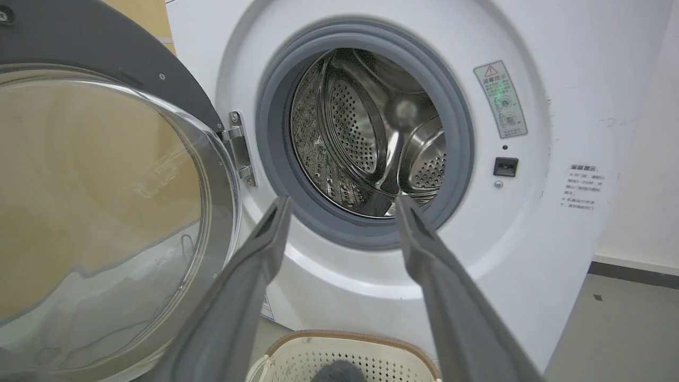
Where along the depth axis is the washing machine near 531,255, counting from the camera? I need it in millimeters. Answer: 295 millimeters.
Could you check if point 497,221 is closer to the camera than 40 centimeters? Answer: Yep.
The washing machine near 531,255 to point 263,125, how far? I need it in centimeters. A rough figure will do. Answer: 41 centimeters.
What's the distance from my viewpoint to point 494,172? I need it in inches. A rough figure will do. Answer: 12 inches.
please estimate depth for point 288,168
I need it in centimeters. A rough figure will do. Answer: 49 centimeters.
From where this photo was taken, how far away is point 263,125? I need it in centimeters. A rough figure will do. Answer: 43 centimeters.
